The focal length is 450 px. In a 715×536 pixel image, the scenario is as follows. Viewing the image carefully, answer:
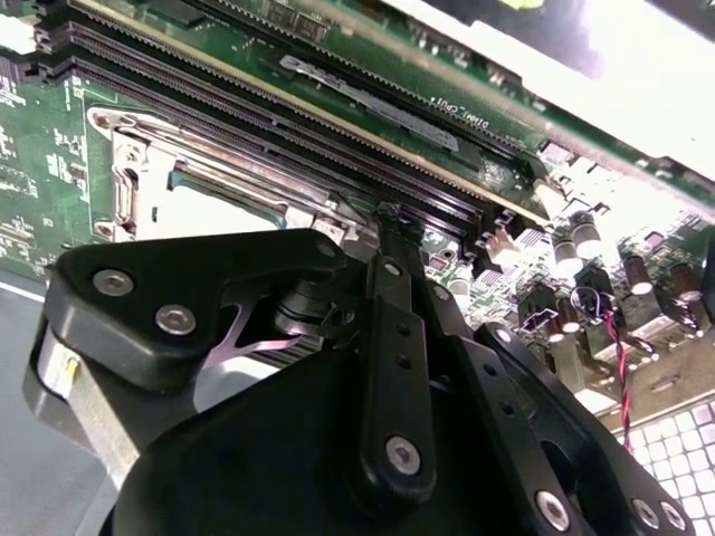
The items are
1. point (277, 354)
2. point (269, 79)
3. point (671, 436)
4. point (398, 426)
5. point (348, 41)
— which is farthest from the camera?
point (277, 354)

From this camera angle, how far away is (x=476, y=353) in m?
0.10

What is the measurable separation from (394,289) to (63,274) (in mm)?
70

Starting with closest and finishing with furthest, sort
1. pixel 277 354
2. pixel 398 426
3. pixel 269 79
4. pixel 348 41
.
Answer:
pixel 398 426, pixel 269 79, pixel 348 41, pixel 277 354

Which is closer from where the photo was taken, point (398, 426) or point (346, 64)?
point (398, 426)

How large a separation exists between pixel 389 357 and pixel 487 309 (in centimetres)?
11.3

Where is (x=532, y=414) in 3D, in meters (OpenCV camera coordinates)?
(0.041, 0.034, 0.101)

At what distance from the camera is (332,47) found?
0.380ft

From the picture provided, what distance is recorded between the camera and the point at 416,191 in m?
0.14

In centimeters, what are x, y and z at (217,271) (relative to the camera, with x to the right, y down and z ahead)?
(-2.7, 0.1, 8.7)

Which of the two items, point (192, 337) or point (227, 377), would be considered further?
point (227, 377)

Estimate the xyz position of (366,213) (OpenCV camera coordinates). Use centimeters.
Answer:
(0.4, -1.8, 15.0)

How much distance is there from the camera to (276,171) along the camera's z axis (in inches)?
5.74

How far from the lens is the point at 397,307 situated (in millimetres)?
97

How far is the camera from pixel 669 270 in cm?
15.0

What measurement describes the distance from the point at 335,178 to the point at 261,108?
0.03m

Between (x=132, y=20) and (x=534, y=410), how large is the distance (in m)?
0.12

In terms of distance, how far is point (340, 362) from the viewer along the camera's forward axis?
0.277 feet

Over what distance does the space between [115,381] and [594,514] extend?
8.7cm

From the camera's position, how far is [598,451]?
88 mm

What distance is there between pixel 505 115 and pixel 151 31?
89 millimetres

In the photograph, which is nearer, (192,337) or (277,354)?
(192,337)

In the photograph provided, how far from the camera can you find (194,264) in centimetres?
8.6
